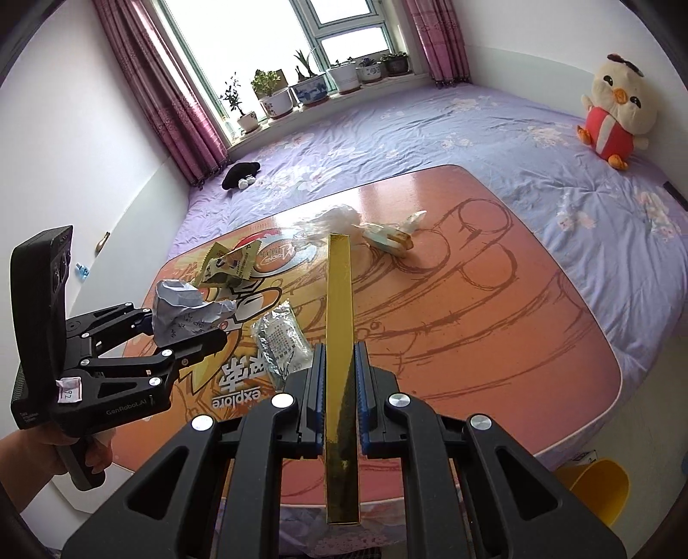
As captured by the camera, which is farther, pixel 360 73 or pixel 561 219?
pixel 360 73

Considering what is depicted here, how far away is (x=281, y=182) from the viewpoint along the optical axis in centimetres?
112.4

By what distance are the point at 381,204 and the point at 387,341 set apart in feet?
0.650

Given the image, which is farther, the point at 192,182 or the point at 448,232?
the point at 192,182

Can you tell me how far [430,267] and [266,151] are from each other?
1576 mm

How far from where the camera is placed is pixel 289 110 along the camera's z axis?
1464 mm

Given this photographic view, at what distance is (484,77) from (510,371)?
6.561 ft

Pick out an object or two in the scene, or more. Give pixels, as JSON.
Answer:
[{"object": "blown-out white window", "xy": [275, 38]}]

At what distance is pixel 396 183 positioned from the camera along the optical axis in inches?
14.25

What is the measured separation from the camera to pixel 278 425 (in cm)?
6.7

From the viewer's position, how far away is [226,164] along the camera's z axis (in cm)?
147.8

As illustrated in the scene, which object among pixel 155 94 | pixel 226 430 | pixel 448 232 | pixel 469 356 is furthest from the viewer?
pixel 155 94

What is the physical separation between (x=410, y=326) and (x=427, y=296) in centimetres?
3.2

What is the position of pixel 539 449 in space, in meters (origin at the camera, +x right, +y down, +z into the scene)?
(0.126, 0.108, 0.109)

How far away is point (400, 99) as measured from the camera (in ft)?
4.621

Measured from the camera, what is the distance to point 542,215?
1.794ft

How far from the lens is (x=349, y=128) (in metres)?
1.317

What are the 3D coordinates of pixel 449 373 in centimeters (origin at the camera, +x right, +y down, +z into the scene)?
(7.5, 6.4, 16.9)
